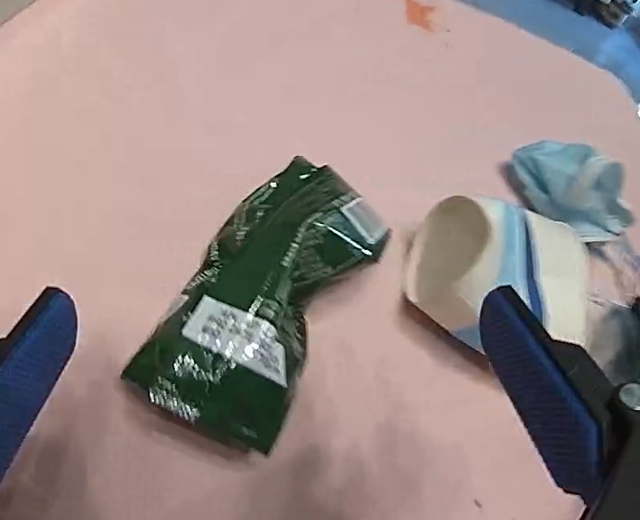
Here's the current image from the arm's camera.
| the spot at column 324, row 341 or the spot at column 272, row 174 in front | the spot at column 324, row 341 |
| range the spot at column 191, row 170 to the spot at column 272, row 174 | 3.8 cm |
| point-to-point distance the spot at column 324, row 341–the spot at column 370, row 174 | 9.6 cm |
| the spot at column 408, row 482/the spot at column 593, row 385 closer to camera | the spot at column 593, row 385 |
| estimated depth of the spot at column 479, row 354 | 22.2 cm |
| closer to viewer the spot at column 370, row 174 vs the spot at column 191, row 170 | the spot at column 191, row 170 |
